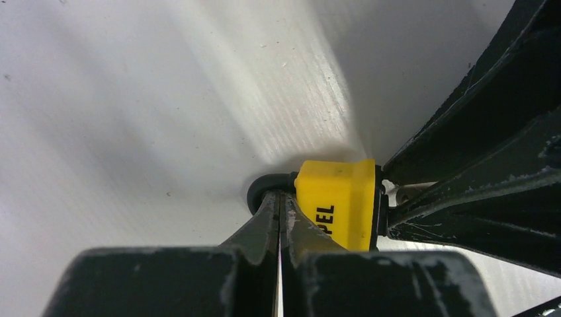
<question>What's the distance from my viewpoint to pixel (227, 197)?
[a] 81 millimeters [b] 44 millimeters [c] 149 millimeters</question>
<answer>[c]</answer>
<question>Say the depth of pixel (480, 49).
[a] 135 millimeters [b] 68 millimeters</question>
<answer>[a]</answer>
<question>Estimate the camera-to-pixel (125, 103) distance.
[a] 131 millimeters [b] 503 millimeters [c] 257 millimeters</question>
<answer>[a]</answer>
